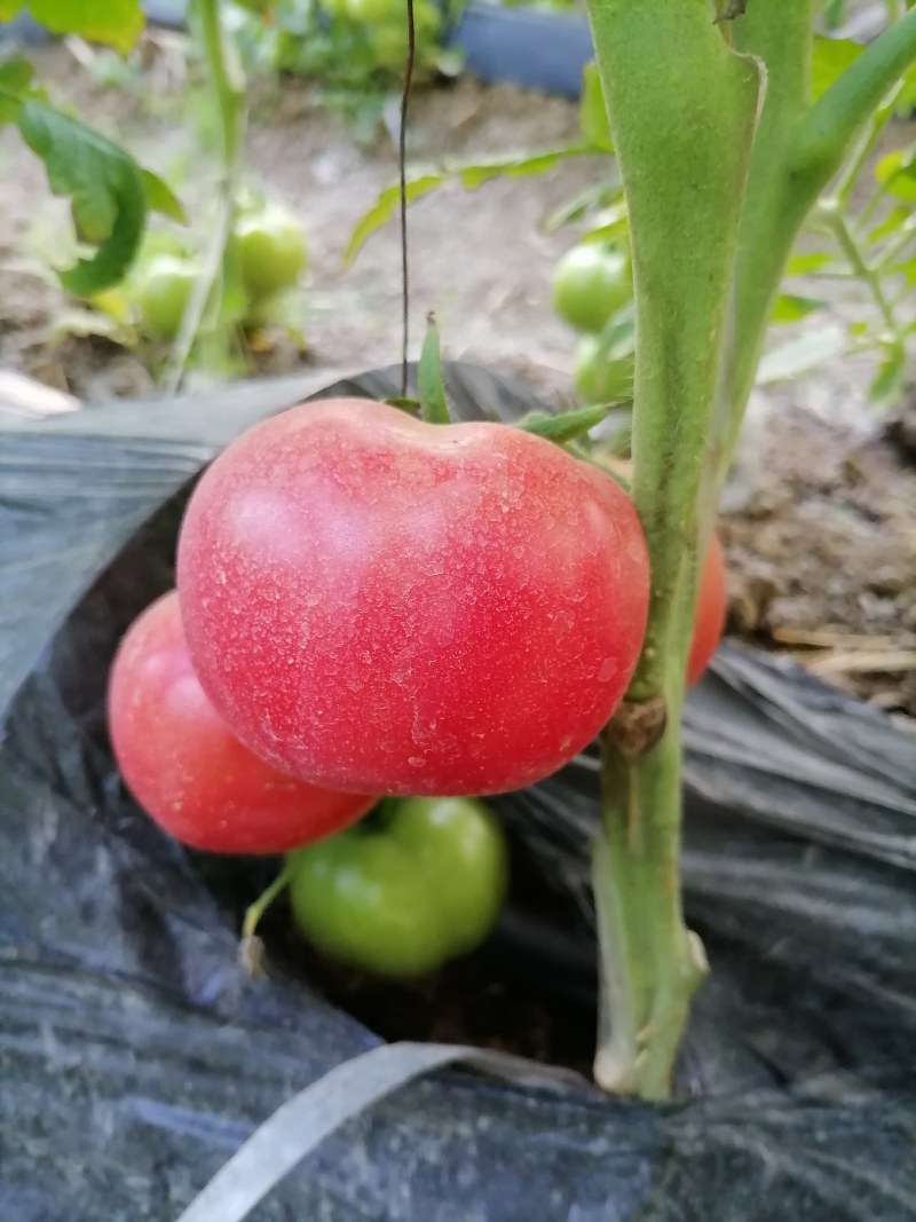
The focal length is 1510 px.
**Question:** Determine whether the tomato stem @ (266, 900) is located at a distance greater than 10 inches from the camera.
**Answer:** Yes.

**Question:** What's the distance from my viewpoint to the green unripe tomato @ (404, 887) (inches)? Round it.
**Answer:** Around 15 inches.

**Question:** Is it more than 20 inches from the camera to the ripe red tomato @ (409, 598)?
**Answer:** No.

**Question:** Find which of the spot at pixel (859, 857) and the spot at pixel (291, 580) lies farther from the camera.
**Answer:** The spot at pixel (859, 857).

